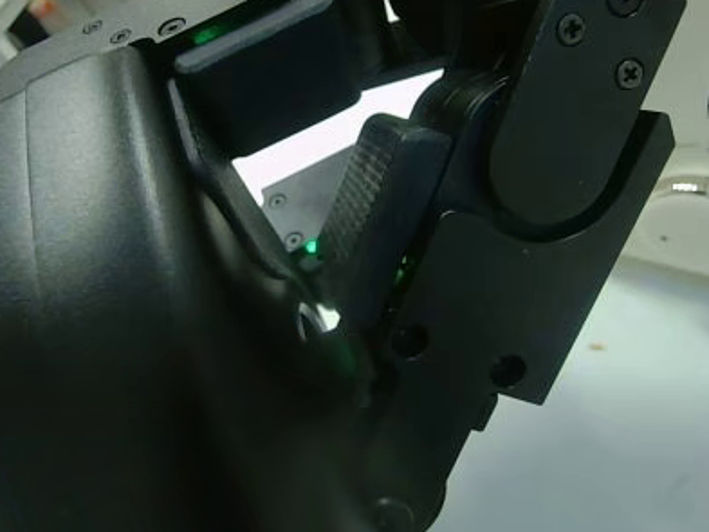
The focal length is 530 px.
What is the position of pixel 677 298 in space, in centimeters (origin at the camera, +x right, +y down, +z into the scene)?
(10.0, 0.9, 17.2)

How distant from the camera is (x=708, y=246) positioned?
0.434 ft

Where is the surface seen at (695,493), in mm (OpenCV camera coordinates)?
(84, 55, 143)

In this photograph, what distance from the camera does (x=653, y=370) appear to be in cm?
16.3

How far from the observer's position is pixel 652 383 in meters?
0.161

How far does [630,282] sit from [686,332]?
0.022 meters

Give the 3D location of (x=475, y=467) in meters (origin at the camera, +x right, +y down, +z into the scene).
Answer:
(0.035, 0.058, 0.166)

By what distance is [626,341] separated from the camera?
170mm

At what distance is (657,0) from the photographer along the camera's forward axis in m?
0.062

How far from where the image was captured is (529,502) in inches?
6.14

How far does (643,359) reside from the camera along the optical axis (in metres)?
0.165

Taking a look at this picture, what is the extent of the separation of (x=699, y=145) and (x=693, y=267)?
0.033m

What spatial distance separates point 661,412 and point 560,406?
0.026m

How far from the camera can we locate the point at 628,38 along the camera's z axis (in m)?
0.063

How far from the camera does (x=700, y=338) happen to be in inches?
6.42
